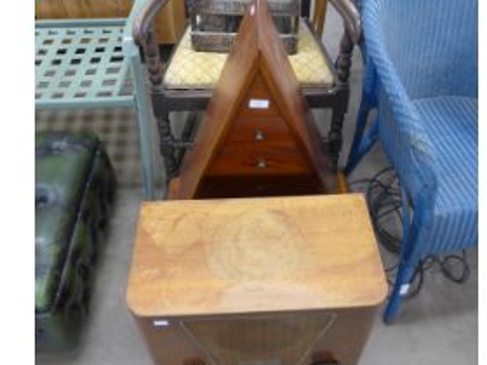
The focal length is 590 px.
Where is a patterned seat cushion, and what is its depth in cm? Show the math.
Location: (214, 61)
Edge pixels: (167, 68), (329, 61)
Size in the image = √((329 - 167)² + (68 - 61)²) = 162 px
Actual size ≈ 42.7 cm
Depth = focal length · actual size / size in the image = 590 · 42.7 / 162 = 155.5 cm
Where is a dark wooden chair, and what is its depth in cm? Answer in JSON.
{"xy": [207, 65], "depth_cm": 156.0}
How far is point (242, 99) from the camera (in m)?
1.215
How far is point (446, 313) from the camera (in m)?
1.525
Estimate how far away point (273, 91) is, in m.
1.215
